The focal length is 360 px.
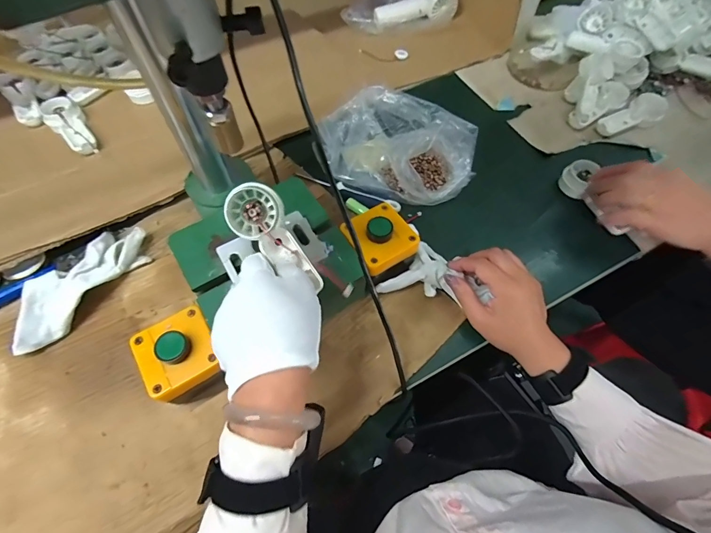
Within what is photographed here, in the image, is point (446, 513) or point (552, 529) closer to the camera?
point (552, 529)

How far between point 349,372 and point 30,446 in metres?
0.31

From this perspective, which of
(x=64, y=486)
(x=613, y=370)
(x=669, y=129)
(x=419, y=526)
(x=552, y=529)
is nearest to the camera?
(x=552, y=529)

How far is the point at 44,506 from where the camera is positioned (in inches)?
12.79

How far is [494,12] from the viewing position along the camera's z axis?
2.037 ft

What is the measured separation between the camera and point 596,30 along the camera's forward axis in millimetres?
603

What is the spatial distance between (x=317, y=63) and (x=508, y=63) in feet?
1.12

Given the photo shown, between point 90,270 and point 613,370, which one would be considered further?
point 613,370

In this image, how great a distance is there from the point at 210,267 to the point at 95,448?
0.20 metres

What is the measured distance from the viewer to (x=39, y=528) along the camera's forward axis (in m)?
0.32

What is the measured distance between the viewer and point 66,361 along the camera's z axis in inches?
15.05

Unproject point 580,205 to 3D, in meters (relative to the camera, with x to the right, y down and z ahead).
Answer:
(0.305, -0.082, 0.491)

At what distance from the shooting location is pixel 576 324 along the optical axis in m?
1.04

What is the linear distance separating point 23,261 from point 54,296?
0.272 ft

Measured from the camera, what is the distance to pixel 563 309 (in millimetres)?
1052

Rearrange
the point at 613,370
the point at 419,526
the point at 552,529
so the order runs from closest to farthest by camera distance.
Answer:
1. the point at 552,529
2. the point at 419,526
3. the point at 613,370

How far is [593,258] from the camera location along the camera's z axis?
0.48m

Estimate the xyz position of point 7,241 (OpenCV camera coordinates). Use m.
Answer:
(-0.413, -0.029, 0.430)

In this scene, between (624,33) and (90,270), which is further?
(624,33)

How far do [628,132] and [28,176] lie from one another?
86.0 centimetres

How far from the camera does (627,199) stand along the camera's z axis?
15.99 inches

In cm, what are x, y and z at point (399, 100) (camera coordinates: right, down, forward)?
(6.2, -23.1, 50.5)

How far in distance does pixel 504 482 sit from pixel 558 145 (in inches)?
17.77
